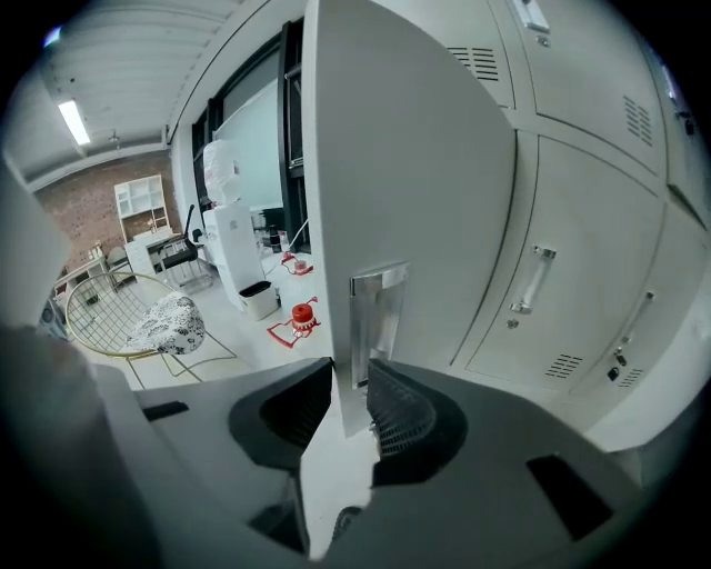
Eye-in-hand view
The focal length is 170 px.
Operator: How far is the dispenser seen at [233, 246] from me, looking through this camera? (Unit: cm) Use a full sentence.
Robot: The dispenser seen at [233, 246] sits 106.2 centimeters from the camera.
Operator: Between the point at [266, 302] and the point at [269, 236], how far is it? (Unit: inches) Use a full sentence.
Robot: From the point at [269, 236] to the point at [266, 302] it is 24.4 inches.
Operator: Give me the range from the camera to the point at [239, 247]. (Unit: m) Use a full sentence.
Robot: The distance between the lens and the point at [239, 247] is 1.102 meters.
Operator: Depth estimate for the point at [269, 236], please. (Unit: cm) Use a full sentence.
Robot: The point at [269, 236] sits 141.5 centimeters from the camera.
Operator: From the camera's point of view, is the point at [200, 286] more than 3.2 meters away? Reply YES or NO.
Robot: NO.
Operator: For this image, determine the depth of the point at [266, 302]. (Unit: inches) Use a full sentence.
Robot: The distance between the lens and the point at [266, 302] is 47.2 inches.
